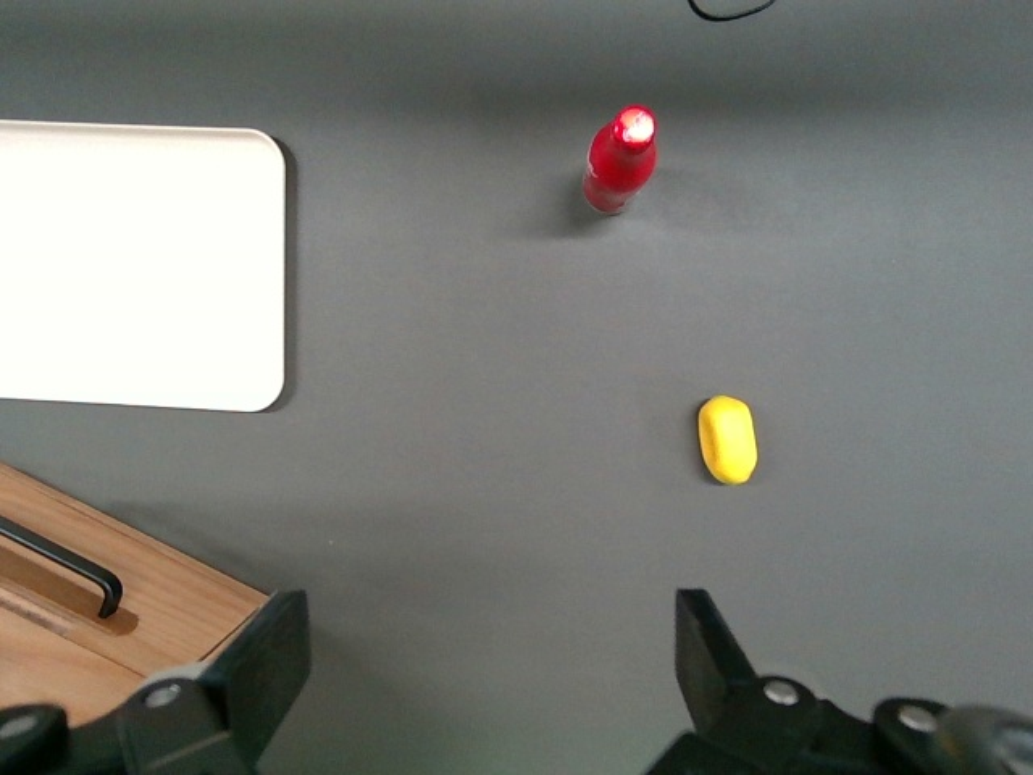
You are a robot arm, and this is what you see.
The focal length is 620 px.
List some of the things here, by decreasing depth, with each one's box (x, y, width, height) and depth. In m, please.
white tray: [0, 121, 286, 291], 0.597 m
yellow block: [699, 396, 58, 88], 0.554 m
red bottle: [583, 105, 74, 110], 0.425 m

